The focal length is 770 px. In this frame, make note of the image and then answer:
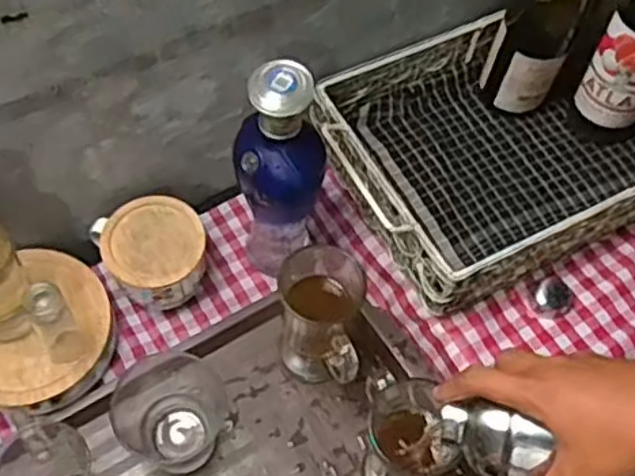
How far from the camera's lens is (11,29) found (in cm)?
55.0

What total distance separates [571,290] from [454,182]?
6.32 inches

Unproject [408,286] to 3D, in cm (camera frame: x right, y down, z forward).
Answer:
(8.8, 4.7, 75.3)

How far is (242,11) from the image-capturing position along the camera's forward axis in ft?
2.145

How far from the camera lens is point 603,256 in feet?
2.547

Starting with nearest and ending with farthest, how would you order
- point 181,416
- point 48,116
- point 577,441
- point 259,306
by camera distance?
point 577,441, point 48,116, point 181,416, point 259,306

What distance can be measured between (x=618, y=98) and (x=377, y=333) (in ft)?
1.109

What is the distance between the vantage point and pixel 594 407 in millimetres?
456

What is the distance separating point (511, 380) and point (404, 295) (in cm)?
27.4

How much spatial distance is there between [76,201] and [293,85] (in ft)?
0.865

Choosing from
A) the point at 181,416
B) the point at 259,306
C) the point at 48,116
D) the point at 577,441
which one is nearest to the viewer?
the point at 577,441

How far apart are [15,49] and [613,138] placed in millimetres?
603

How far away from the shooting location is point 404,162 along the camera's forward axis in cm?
81.7

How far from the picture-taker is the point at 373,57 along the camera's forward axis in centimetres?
78.7

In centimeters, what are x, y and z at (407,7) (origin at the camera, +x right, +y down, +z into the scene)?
(8.7, -22.5, 75.8)

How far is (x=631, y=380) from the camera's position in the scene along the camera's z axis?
0.455 metres

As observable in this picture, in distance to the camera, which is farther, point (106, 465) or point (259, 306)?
point (259, 306)

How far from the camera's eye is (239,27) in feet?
2.180

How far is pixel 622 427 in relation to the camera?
17.59 inches

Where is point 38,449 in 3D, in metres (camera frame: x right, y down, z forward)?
(-0.225, 0.171, 0.616)

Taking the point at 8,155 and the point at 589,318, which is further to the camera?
the point at 589,318

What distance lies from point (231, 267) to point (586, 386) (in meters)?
0.428
